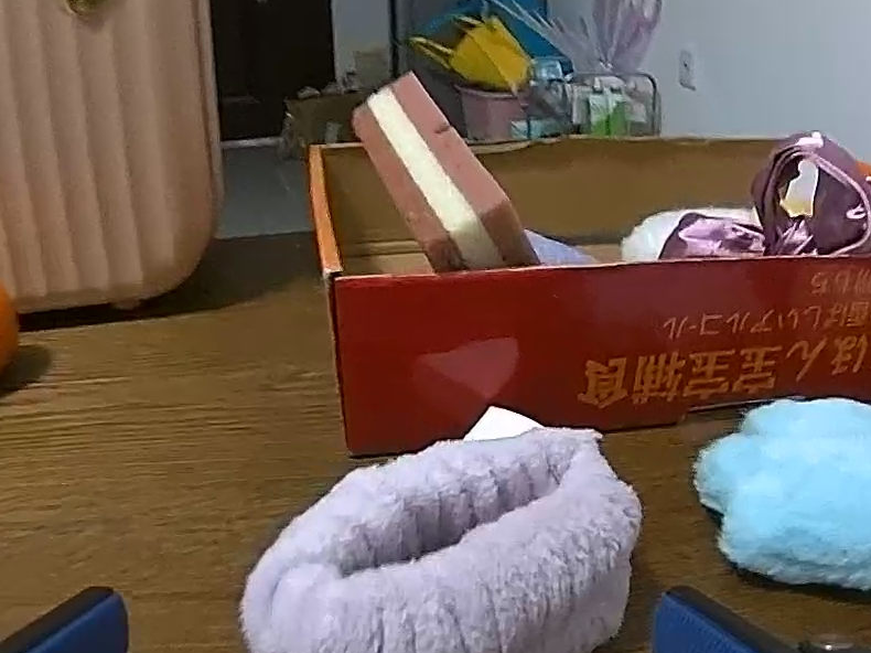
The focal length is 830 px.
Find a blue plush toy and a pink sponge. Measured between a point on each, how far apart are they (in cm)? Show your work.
Blue plush toy: pixel (834, 493), depth ≈ 21.6 cm
Pink sponge: pixel (442, 184), depth ≈ 27.5 cm
Offset in the image plane ≈ 15.1 cm
Depth offset = 27.5 − 21.6 = 5.9 cm
Distance = √(offset in the image plane² + depth offset²) = √(15.1² + 5.9²) = 16.2 cm
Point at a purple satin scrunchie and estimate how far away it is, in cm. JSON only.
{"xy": [817, 201], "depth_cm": 29.0}
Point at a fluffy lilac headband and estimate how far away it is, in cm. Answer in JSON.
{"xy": [442, 592], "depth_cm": 16.8}
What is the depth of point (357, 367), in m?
0.286
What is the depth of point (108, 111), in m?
0.375
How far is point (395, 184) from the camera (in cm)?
28.7
